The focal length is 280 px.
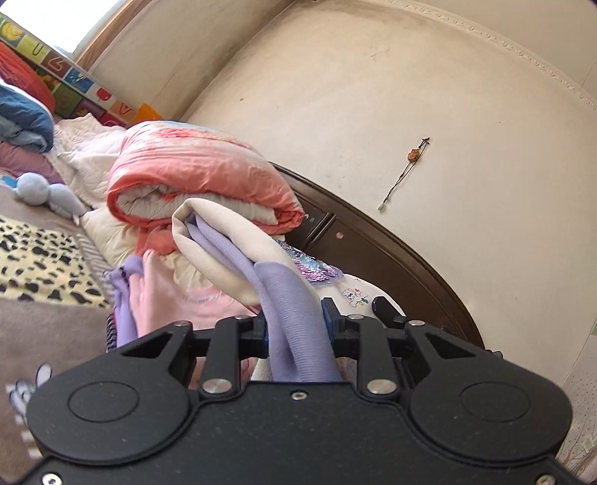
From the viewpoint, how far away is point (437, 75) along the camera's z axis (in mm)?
1104

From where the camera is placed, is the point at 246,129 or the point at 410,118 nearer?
the point at 410,118

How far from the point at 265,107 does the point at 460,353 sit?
4.944 ft

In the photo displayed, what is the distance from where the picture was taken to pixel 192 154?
704 millimetres

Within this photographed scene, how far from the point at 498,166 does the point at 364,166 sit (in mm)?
615

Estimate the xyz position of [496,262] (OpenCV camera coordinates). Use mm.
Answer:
(781, 89, 902)

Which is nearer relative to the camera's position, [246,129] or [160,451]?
[160,451]

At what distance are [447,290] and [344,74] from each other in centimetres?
114.7

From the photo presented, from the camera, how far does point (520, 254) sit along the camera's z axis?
2.856 ft

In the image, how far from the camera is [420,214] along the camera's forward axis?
103.1cm

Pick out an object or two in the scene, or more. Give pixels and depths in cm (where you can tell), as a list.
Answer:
- cord (410, 164)
- folded garment (231, 246): 17.2 cm
- pink garment (168, 295)
- rolled coral quilt (202, 179): 68.4 cm
- dark wooden headboard (377, 254): 98.0 cm
- grey soft toy (49, 194)

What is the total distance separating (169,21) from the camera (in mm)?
1047

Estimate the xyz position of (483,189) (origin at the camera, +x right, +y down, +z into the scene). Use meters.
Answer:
(0.767, -0.210, 0.962)

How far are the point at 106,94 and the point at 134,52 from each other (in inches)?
10.75

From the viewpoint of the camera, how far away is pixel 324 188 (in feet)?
3.830

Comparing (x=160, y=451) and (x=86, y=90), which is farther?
(x=86, y=90)

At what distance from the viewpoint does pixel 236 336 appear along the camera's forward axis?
8.7 centimetres

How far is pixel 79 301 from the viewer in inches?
16.35
